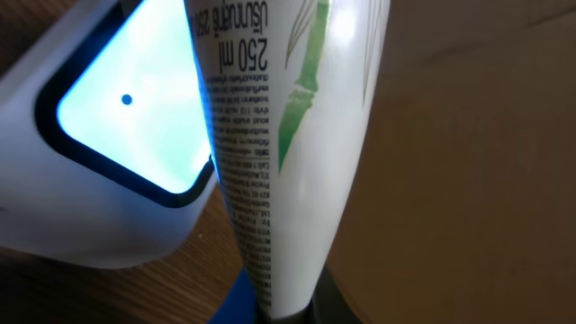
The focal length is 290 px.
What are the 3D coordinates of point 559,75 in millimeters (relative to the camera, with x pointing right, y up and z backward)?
(184, 57, -194)

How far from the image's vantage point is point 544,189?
0.25 meters

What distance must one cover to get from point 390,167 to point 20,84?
0.873 ft

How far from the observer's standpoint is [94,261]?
14.3 cm

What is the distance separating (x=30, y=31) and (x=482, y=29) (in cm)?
26.2

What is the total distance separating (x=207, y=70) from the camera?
0.06 meters

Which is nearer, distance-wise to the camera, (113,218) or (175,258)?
(113,218)

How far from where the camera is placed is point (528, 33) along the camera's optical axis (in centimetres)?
18.3

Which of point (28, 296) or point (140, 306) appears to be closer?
point (28, 296)

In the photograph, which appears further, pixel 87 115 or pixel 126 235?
pixel 126 235

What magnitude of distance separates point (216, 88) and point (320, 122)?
0.02 meters

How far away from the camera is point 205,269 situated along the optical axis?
21.3 centimetres

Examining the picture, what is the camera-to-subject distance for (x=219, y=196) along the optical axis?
24.0cm

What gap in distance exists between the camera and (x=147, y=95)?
0.391 feet

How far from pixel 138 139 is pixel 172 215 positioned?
3.6 cm

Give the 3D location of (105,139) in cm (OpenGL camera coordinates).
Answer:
(-6.6, 0.8, -10.6)

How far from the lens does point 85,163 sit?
10.3 centimetres

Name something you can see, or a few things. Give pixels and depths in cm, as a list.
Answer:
- white box scanner [107,135]: 10.7 cm
